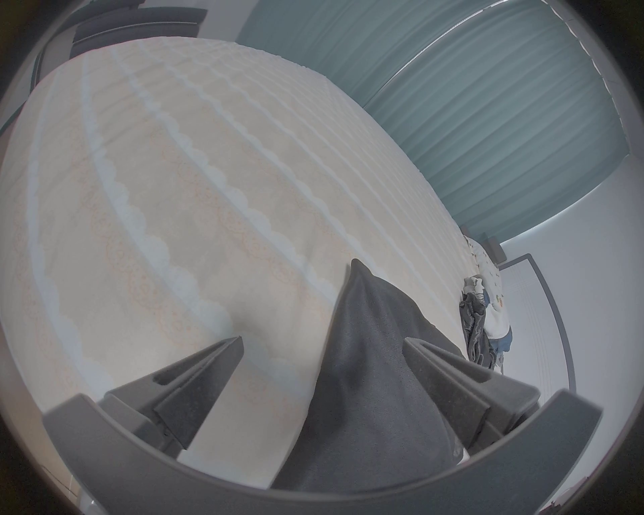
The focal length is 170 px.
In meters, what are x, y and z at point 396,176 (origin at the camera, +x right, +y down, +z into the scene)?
(0.227, -0.246, 0.472)

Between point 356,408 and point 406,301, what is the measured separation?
12.7 cm

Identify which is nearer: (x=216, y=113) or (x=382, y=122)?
(x=216, y=113)

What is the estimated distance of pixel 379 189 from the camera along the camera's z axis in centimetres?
32.7

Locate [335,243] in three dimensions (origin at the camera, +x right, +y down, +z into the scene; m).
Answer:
(0.014, -0.015, 0.184)

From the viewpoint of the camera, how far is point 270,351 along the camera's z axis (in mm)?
101

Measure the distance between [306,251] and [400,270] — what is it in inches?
6.38

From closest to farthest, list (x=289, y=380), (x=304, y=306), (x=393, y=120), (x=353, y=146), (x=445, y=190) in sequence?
(x=289, y=380)
(x=304, y=306)
(x=353, y=146)
(x=393, y=120)
(x=445, y=190)

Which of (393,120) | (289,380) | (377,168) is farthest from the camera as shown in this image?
(393,120)

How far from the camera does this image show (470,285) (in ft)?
1.576

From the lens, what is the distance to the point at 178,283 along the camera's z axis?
0.084 metres

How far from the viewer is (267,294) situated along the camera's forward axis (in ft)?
0.391

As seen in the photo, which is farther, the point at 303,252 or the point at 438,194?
the point at 438,194

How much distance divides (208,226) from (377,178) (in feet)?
1.150

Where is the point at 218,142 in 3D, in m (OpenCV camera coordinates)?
(-0.107, -0.120, 0.143)

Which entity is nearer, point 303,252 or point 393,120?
point 303,252

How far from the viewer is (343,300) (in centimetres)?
15.3

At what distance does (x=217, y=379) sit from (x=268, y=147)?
22.5 cm

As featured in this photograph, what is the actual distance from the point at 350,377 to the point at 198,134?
0.261 meters

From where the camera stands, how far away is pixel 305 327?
12.5 centimetres

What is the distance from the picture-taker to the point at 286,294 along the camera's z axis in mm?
128

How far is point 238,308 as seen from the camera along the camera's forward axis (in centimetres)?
10.1

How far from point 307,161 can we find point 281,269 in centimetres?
16.3
